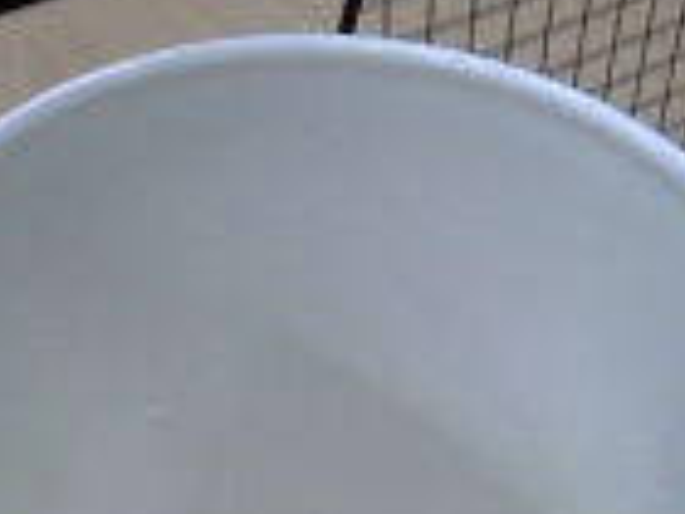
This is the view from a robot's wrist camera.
> The surface at x=266, y=217 from the surface at x=442, y=281, distance? (in millimetres) Return JSON.
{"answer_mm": 17}
> What's the additional depth of the surface at x=163, y=22 compared with the surface at x=433, y=276? (in millimetres) Return JSON.
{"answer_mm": 406}
> What's the distance from my viewpoint to the surface at x=281, y=168? (in millimetres) Return JSON.
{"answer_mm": 98}
> the surface at x=266, y=217 further than 150 mm from cam
Return JSON.
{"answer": false}
